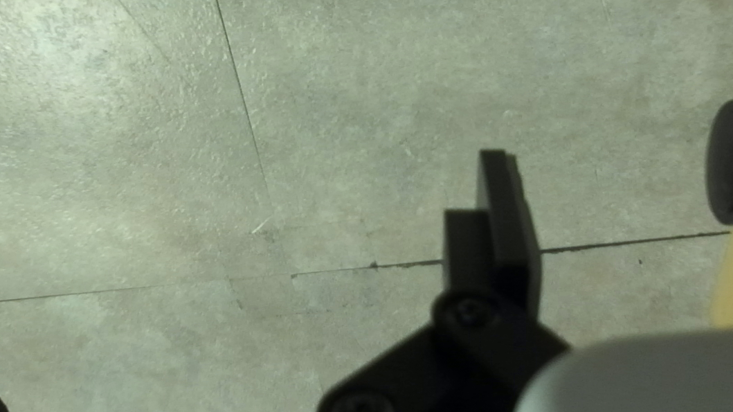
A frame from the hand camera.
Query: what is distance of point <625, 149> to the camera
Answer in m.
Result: 0.305
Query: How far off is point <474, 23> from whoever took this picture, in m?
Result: 0.280
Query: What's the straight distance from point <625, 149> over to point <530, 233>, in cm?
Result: 20.5
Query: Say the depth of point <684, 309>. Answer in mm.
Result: 348
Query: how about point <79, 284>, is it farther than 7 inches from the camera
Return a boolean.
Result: true
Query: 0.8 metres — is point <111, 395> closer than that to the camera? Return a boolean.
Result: true
